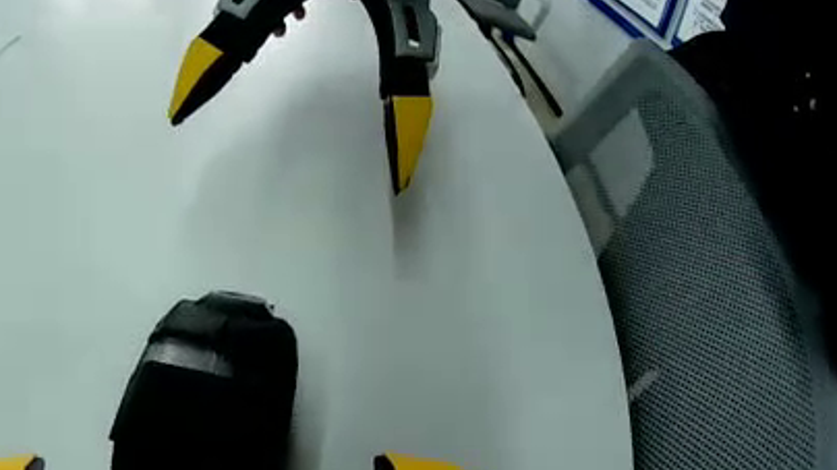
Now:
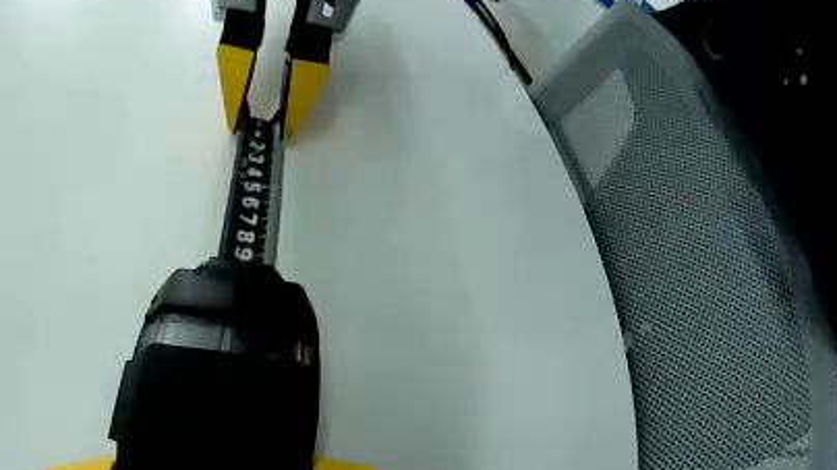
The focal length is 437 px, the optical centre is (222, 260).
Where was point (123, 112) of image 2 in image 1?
[156, 147]
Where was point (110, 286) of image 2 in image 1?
[132, 306]
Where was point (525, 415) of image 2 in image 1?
[522, 449]
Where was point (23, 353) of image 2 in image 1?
[48, 359]
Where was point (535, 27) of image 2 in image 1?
[569, 68]
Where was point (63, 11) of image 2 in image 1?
[105, 47]
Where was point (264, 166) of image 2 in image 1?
moved
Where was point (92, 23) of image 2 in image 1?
[132, 60]
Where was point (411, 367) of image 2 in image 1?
[408, 397]
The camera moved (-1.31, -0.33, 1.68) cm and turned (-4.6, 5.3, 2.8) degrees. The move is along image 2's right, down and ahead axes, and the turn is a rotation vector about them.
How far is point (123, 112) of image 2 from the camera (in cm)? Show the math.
In image 1: (156, 147)
Lens distortion: too large to triangulate
Estimated depth ≈ 26.1 cm
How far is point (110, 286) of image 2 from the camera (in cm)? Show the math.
In image 1: (132, 306)
Lens distortion: small
With the camera's turn undone = (132, 306) rotated by (4.6, -5.3, -2.8) degrees = (91, 277)
Disparity in x = 91 − 110 = -19 px
Pixels from centre = 91 − 222 = -131 px
Depth = (focal length × move right − pixels from centre × move ahead) ÷ disparity = (437 × (-1.31) − (-131) × 1.68) ÷ (-19) = (-572.47 − (-220.08)) ÷ (-19) = -352.39 ÷ (-19) = 18.5 cm
